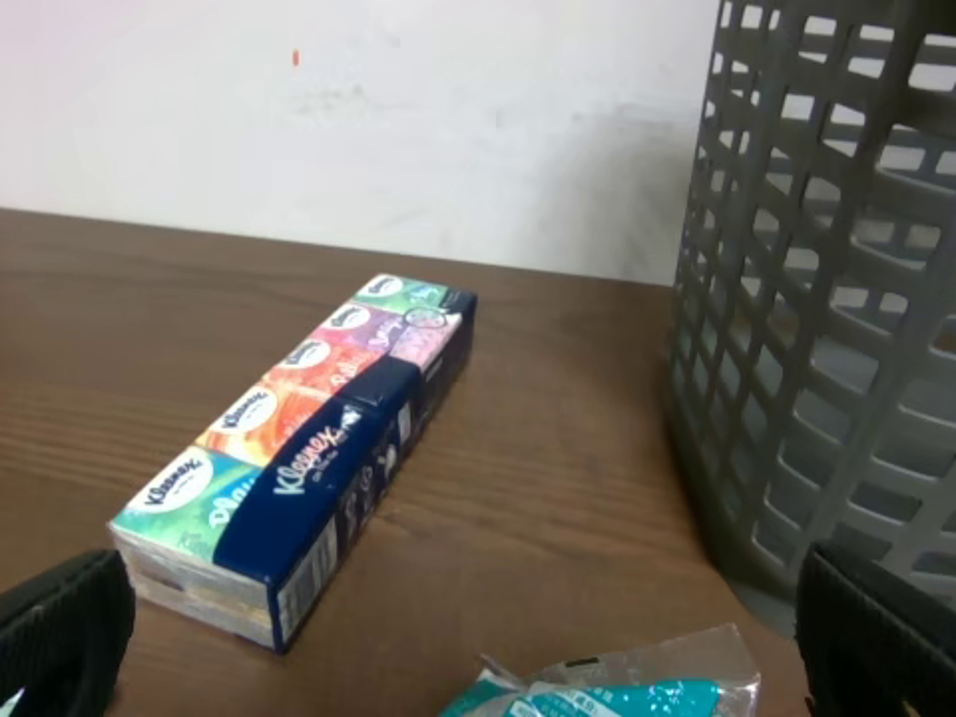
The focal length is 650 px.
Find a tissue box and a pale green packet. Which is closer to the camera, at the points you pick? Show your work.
Tissue box: pixel (239, 526), depth ≈ 25.2 cm
Pale green packet: pixel (678, 678), depth ≈ 18.3 cm
Depths: 18.3 < 25.2
Closer to the camera: pale green packet
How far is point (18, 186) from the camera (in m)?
0.641
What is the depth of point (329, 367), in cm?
34.5
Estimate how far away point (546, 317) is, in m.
0.538
